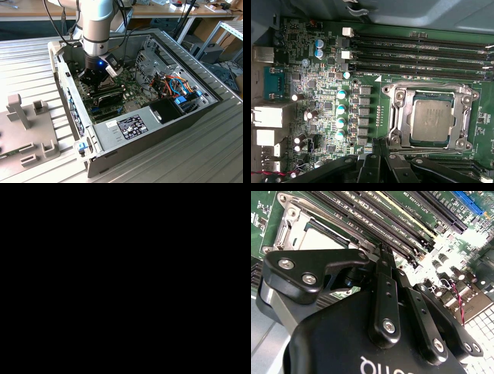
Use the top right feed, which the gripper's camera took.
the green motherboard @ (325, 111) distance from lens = 16.2cm
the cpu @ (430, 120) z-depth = 15.9cm
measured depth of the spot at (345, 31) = 13.8cm
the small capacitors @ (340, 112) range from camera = 15.5cm
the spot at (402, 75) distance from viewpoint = 16.1cm
